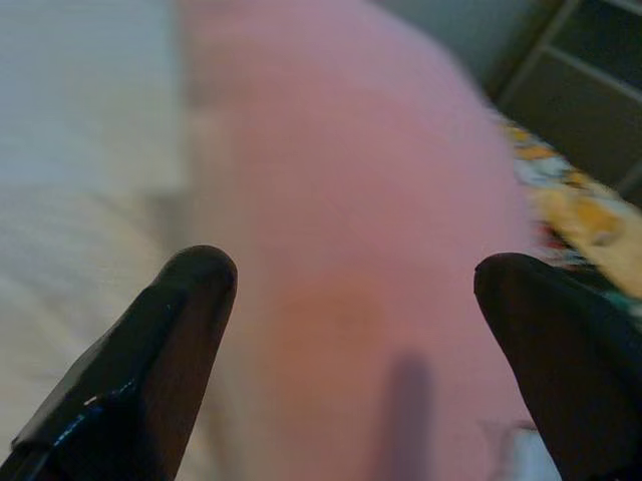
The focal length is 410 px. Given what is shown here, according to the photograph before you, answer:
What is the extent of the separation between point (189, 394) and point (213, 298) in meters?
0.02

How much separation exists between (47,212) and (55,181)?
3.9cm

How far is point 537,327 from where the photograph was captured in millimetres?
83

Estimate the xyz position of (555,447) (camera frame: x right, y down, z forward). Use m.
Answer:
(0.042, 0.037, 0.076)

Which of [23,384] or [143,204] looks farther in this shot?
[143,204]

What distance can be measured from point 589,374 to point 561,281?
22 millimetres

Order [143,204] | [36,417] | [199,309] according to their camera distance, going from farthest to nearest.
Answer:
[143,204] → [199,309] → [36,417]

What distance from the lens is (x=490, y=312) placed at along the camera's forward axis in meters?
0.10

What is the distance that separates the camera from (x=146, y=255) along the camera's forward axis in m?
0.31

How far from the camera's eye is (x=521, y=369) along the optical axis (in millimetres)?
87

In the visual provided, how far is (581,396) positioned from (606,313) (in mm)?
15

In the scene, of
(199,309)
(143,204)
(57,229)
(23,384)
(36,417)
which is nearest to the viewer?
(36,417)

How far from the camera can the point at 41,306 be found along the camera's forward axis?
0.25 m

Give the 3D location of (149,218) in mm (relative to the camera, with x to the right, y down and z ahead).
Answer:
(-143, -20, 337)

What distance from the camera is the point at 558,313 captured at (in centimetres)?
7.7

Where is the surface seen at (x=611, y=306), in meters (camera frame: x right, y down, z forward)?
(0.053, 0.011, 0.076)

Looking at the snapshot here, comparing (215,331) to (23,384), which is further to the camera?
(23,384)

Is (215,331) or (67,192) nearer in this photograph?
(215,331)

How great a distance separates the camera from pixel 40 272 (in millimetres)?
265

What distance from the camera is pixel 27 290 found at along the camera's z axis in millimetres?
252

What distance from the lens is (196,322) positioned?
7.7 centimetres

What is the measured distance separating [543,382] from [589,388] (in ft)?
0.04

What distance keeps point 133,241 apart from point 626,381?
317mm
